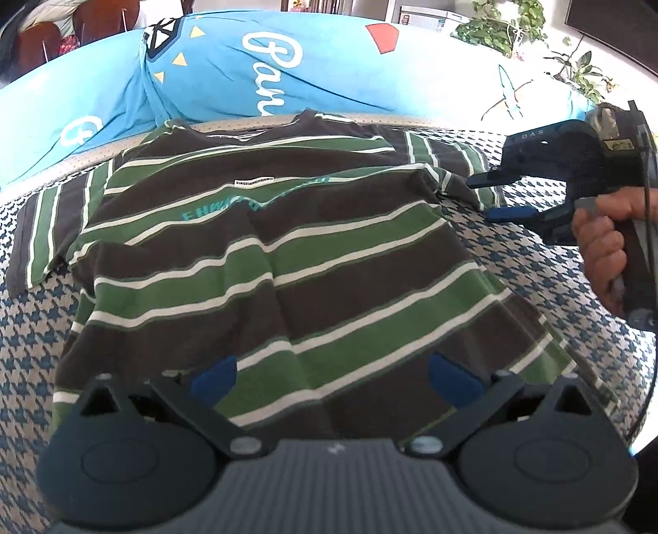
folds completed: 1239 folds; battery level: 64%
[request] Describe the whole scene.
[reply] A striped garment is spread out on a patterned surface, with light blue printed fabric behind it. A dark gripper fills the bottom edge, and a hand holds another dark device on the right. Green leaves and part of a dark screen can be seen in the background.
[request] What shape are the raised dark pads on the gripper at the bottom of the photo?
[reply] They are roughly round, like discs.
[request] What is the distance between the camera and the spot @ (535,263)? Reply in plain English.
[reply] The spot @ (535,263) has a depth from the camera of 27.1cm.
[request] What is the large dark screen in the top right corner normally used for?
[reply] It is normally used for watching videos or other pictures on a display.
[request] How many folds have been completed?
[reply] 1239 folds
